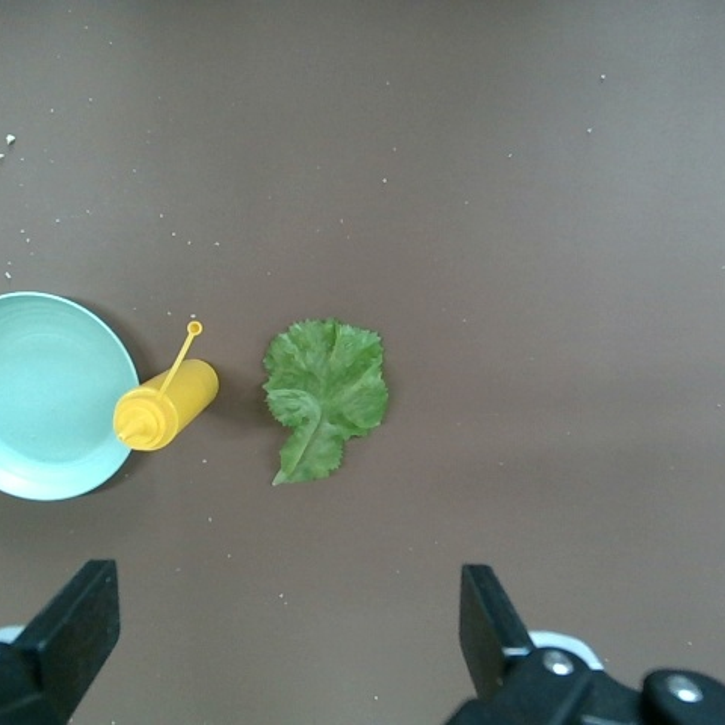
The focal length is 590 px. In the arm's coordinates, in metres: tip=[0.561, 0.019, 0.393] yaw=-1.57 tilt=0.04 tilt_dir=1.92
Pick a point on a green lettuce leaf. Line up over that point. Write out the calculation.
Green lettuce leaf: at (327, 393)
Where the gripper would land: (332, 376)
Gap right in the picture ~ -0.005 m
Gap up in the picture ~ -0.016 m
Picture right, in the arm's axes = (cos(yaw), sin(yaw)) = (cos(-1.57), sin(-1.57)) = (0.001, -1.000)
Picture up, in the arm's axes = (-sin(yaw), cos(yaw)) = (1.000, 0.001)
Move = gap right * picture right + gap up * picture up = -0.005 * (0.001, -1.000) + (-0.016) * (1.000, 0.001) = (-0.016, 0.005) m
Target = tip + move = (0.561, 0.019) + (-0.016, 0.005) = (0.545, 0.024) m
Length of the move = sqrt((-0.016)**2 + 0.005**2) = 0.017 m
Lined up before moving (within 0.02 m)? 0.017 < 0.02, so yes
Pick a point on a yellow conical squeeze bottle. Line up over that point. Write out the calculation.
Yellow conical squeeze bottle: at (156, 408)
Where the gripper would land: (332, 376)
Gap right in the picture ~ -0.119 m
Gap up in the picture ~ -0.002 m
Picture right, in the arm's axes = (cos(yaw), sin(yaw)) = (cos(-1.57), sin(-1.57)) = (0.001, -1.000)
Picture up, in the arm's axes = (-sin(yaw), cos(yaw)) = (1.000, 0.001)
Move = gap right * picture right + gap up * picture up = -0.119 * (0.001, -1.000) + (-0.002) * (1.000, 0.001) = (-0.002, 0.119) m
Target = tip + move = (0.561, 0.019) + (-0.002, 0.119) = (0.559, 0.138) m
Length of the move = sqrt((-0.002)**2 + 0.119**2) = 0.119 m
Lined up before moving (within 0.02 m)? 0.119 >= 0.02, so no
